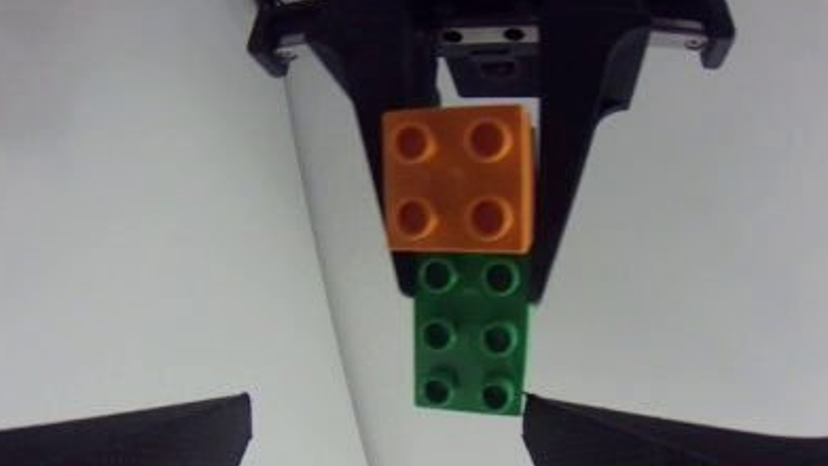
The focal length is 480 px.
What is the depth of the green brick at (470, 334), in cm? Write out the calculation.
Real size ~ 3.0 cm
Edge pixels: (416, 331), (528, 338)
Size in the image = sqrt((528 - 416)**2 + (338 - 331)**2) = 112 px
Distance = focal length * real size / size in the image = 480 * 3.0 / 112 = 12.9 cm
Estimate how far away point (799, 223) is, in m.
0.57
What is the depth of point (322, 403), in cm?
57.6
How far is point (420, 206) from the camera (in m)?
0.10
